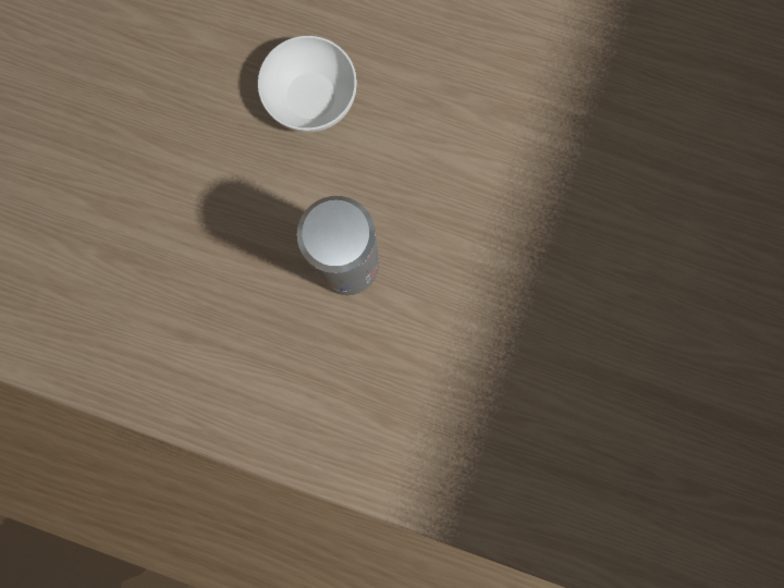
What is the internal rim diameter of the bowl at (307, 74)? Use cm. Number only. 7.9
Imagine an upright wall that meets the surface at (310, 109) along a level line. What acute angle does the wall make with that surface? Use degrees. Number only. 90
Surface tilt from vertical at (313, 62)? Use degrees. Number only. 52
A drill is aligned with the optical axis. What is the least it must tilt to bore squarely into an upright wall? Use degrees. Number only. 83
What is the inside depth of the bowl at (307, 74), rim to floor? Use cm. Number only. 2.8
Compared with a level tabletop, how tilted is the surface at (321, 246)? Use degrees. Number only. 0
